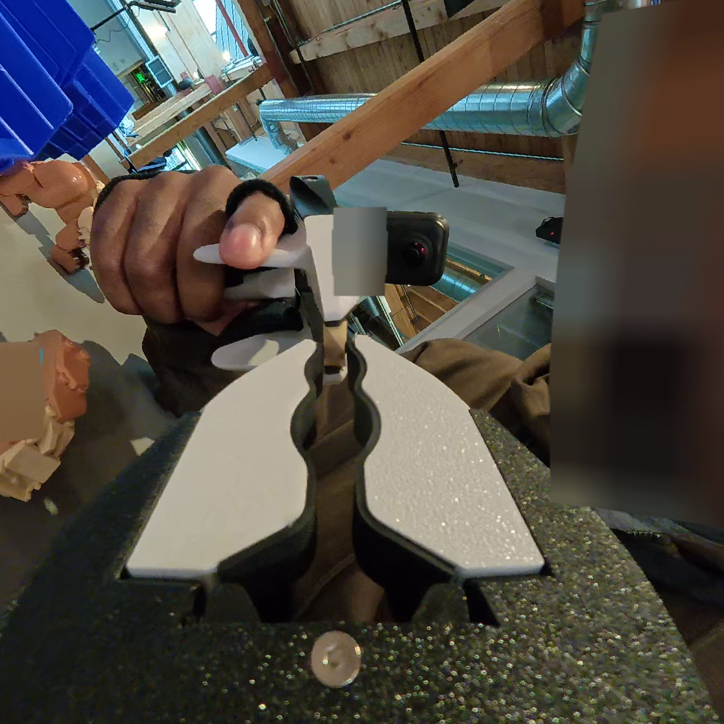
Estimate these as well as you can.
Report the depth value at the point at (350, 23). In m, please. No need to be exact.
Approximately 4.37 meters.

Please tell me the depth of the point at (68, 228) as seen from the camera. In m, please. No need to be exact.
It's roughly 0.37 meters from the lens.

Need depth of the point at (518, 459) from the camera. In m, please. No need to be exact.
Maybe 0.08 meters.

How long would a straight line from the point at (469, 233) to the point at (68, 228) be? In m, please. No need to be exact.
Approximately 3.32 meters.

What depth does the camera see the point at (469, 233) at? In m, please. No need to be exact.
3.38 meters or so.

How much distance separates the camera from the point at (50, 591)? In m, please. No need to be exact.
I'd estimate 0.06 meters.

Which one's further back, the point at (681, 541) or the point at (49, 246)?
Looks like the point at (49, 246).

